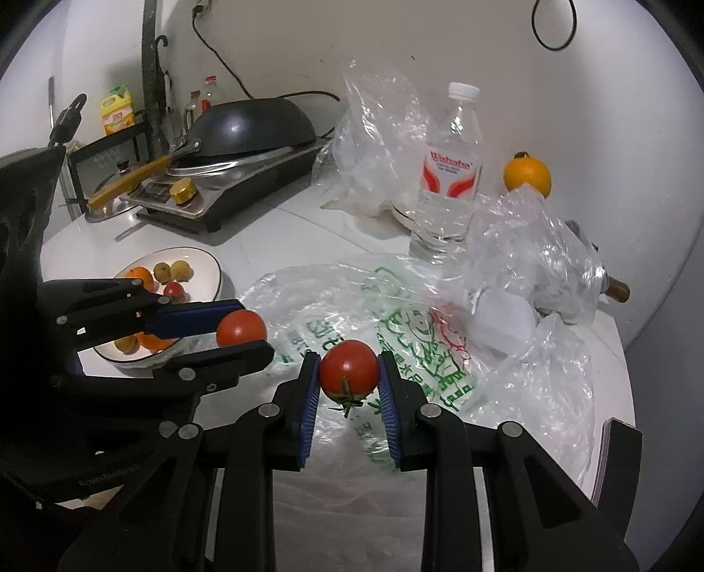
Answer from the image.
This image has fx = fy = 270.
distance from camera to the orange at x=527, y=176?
about 14.3 inches

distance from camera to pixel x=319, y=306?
about 10.1 inches

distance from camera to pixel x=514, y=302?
about 7.7 inches

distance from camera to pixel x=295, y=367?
about 8.8 inches

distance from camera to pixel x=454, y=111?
about 8.3 inches

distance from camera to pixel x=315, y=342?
about 9.6 inches

